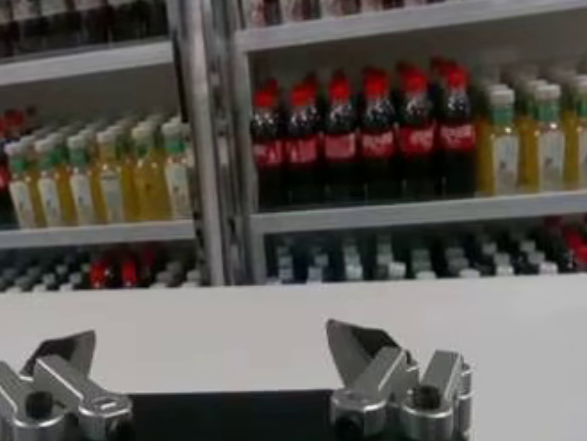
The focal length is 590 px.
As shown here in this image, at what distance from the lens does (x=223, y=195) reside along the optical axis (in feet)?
3.569

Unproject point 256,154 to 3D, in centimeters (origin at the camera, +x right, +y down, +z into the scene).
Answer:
(-7.7, -12.9, 115.5)

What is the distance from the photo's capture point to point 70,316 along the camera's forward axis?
24.44 inches

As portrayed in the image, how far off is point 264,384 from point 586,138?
2.862ft

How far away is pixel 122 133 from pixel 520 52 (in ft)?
2.968

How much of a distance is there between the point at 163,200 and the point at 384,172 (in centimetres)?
44.7

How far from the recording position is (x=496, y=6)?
1068 mm

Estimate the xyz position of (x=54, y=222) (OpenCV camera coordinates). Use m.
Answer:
(-0.523, 0.004, 1.231)

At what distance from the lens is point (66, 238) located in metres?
1.212

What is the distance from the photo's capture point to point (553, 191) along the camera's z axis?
1.133 m

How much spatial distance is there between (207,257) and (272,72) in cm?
52.6

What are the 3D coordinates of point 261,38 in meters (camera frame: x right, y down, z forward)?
(-0.063, -0.341, 1.108)

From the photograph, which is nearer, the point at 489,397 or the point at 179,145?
the point at 489,397

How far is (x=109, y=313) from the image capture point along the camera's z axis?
0.625m

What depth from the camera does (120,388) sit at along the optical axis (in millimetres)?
485

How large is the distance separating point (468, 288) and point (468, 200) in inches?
21.24

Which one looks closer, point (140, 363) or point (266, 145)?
point (140, 363)

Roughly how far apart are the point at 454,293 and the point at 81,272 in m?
0.991

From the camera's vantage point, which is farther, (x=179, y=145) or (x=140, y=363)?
(x=179, y=145)

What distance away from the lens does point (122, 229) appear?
1.198m

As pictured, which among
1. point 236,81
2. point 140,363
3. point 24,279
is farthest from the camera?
point 24,279

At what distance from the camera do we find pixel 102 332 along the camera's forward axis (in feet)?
1.900

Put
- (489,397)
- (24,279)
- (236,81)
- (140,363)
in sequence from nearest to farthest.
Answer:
1. (489,397)
2. (140,363)
3. (236,81)
4. (24,279)
